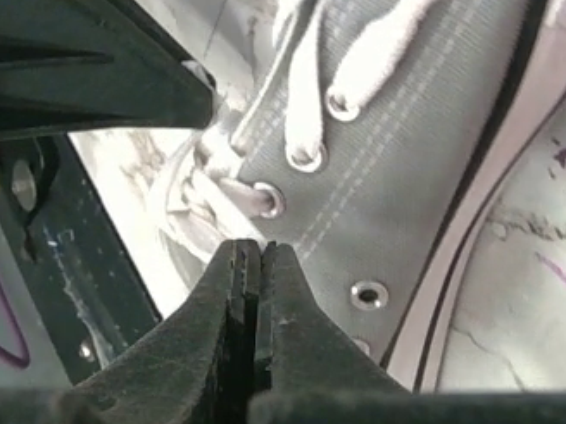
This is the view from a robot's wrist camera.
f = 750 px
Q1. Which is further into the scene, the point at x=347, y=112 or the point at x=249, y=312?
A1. the point at x=347, y=112

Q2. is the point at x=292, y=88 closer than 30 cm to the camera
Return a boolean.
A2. true

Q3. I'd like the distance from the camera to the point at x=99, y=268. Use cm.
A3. approx. 39.5 cm

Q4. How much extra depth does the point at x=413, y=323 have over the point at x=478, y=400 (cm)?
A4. approx. 15.8 cm

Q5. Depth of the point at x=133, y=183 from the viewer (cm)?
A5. approx. 34.5 cm

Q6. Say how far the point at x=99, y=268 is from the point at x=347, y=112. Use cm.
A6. approx. 26.8 cm

